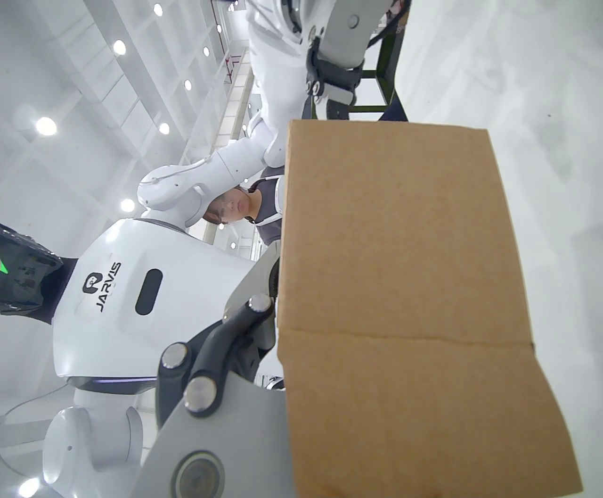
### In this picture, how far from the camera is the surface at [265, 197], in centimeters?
94.9

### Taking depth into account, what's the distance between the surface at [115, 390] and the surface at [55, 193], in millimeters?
4764

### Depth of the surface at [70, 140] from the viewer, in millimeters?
3480

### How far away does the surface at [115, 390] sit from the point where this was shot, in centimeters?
32.2

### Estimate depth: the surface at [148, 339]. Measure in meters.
0.314

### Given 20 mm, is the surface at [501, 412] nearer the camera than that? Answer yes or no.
No.

